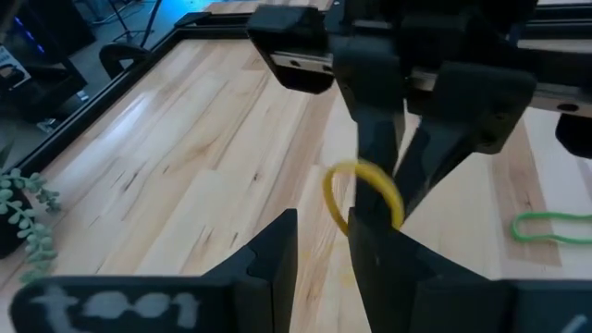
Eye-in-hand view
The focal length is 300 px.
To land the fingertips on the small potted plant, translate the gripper 29.2 cm to the left, 10.5 cm down and 16.5 cm forward.
